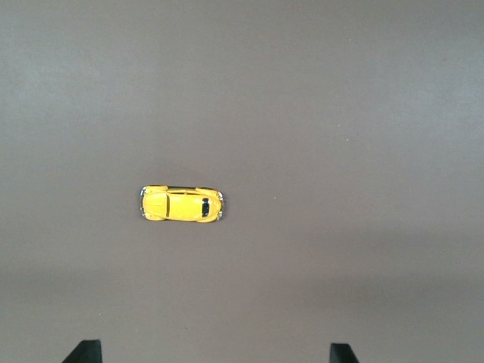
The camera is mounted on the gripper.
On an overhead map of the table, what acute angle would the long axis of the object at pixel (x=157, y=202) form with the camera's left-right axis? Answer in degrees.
1
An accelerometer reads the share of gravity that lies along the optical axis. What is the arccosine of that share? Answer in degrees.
5
